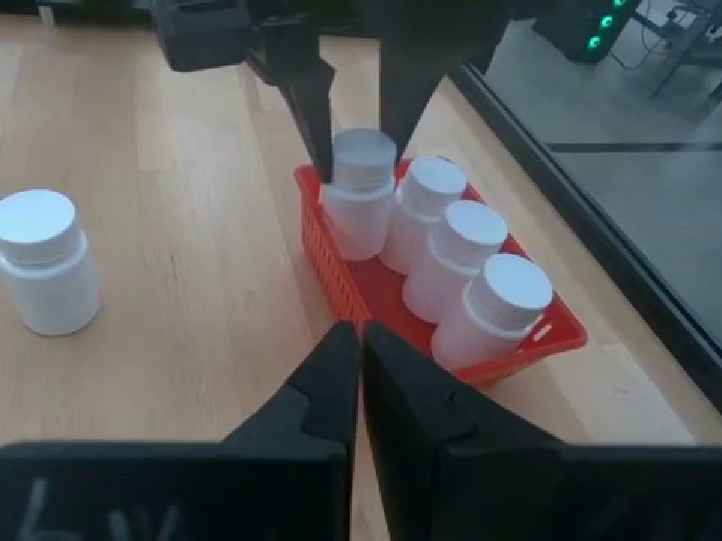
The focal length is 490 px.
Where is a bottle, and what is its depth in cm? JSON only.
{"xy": [42, 253], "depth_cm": 21.5}
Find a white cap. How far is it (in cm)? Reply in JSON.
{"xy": [32, 218], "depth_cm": 21.7}
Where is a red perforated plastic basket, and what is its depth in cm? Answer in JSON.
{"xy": [352, 293], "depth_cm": 25.0}
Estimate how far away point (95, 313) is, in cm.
26.6
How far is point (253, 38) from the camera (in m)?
0.19
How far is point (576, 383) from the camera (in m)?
0.29
